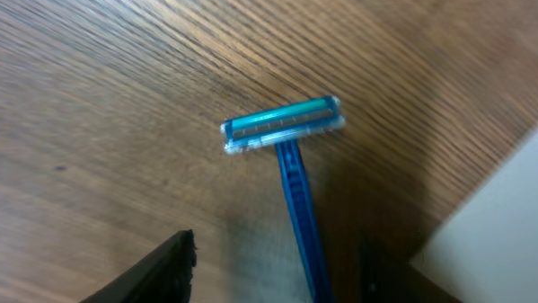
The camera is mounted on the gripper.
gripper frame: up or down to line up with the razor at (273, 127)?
You'd move up.
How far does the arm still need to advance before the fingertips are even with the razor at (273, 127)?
Close to 3.6 centimetres.
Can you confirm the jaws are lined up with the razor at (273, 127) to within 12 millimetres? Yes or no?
No
